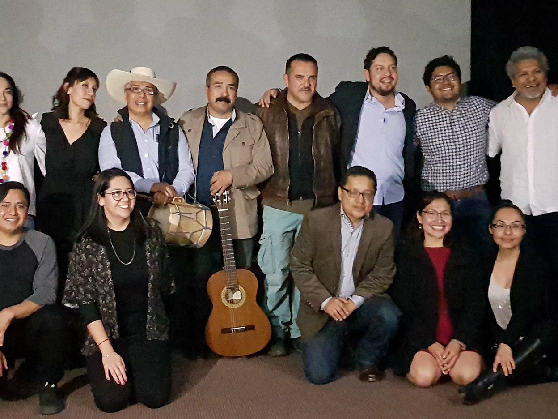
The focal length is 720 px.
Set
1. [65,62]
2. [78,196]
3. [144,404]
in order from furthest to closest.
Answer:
1. [65,62]
2. [78,196]
3. [144,404]

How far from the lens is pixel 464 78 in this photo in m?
4.68

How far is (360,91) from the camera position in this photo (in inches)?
141

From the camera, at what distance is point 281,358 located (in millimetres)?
3433

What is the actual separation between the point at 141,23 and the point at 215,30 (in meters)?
0.44

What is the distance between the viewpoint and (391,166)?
3523 mm

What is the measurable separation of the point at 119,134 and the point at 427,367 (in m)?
1.71

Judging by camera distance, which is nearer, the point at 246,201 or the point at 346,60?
the point at 246,201

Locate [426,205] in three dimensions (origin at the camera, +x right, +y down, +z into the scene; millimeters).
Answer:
(636, -19, 3161)

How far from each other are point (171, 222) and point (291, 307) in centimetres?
78

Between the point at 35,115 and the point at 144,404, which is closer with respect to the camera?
the point at 144,404

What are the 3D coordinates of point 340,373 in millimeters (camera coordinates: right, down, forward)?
(267, 720, 3220)

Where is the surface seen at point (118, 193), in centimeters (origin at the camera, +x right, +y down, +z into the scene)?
(-64, -6, 285)

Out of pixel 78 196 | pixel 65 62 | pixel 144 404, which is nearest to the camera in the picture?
pixel 144 404

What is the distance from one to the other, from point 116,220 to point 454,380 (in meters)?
1.54

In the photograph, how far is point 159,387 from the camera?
9.25ft

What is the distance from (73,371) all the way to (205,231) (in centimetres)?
87

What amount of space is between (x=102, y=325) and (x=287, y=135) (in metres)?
1.27

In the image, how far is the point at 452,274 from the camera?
3097mm

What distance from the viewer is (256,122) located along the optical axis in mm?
3468

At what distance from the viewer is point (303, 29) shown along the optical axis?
14.5ft

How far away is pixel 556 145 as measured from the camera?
11.5 feet

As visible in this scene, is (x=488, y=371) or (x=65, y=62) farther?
(x=65, y=62)
